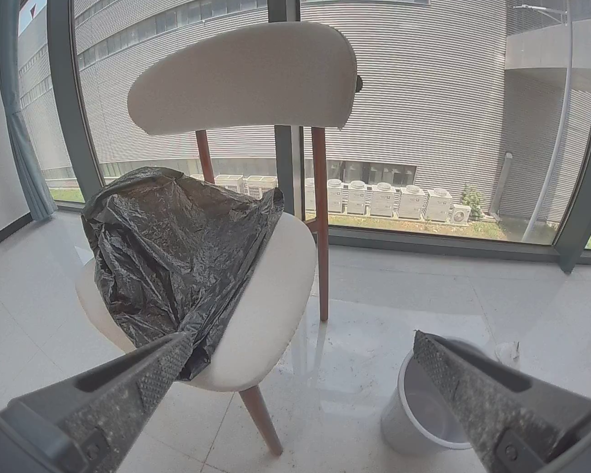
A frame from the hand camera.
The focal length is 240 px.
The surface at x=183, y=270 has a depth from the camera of 0.304 m.
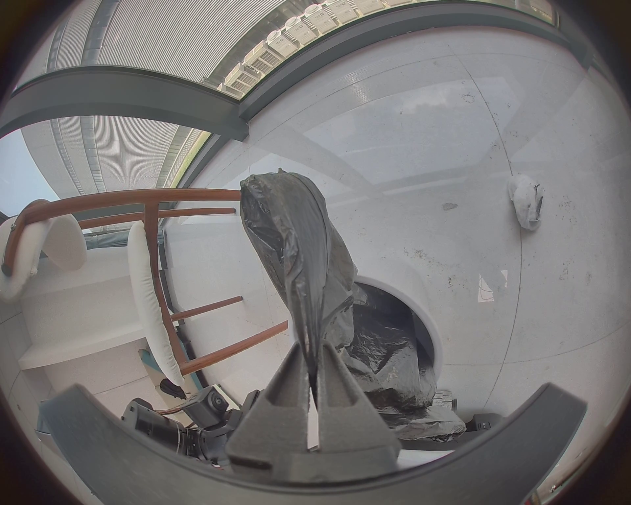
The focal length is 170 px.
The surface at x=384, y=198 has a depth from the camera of 0.374 m.
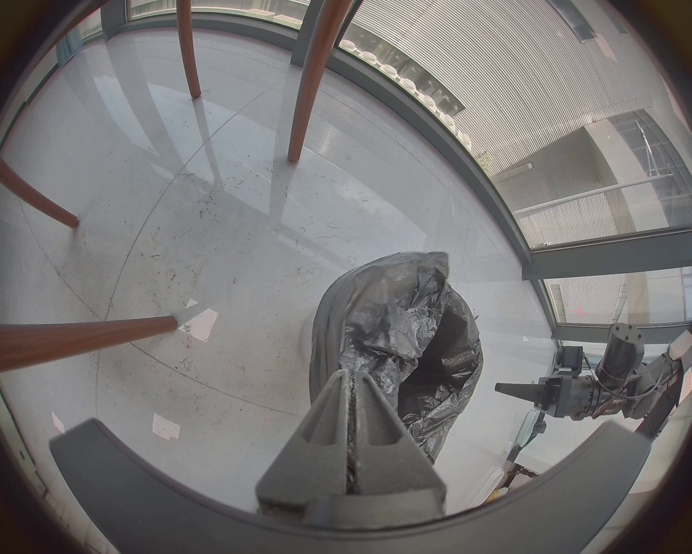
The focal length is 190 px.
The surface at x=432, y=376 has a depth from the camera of 0.233 m.
